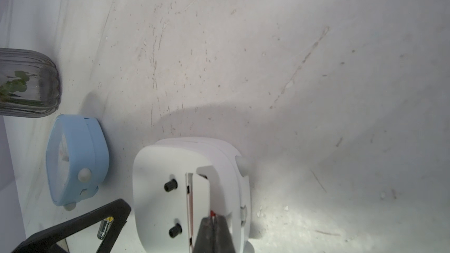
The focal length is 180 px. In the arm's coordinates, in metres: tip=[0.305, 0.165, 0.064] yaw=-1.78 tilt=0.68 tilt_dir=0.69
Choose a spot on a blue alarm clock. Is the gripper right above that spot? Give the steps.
Blue alarm clock: pixel (77, 149)
Spot straight below the gripper: (246, 192)
Gap right in the image ≈ -0.177 m
Gap up in the image ≈ 0.020 m
Image right, in the arm's axes = (cos(yaw), sin(yaw)) = (cos(-1.78), sin(-1.78)) = (-0.208, -0.978)
Image up, in the arm's axes = (-sin(yaw), cos(yaw)) = (0.978, -0.208)
Move = gap right * image right + gap up * image up = -0.177 * (-0.208, -0.978) + 0.020 * (0.978, -0.208) = (0.056, 0.169) m
New position = tip + move = (0.305, 0.165) + (0.056, 0.169) = (0.361, 0.334) m
Distance to move = sqrt(0.056^2 + 0.169^2) = 0.178 m
Lined up (within 0.02 m)? 0.178 >= 0.02, so no
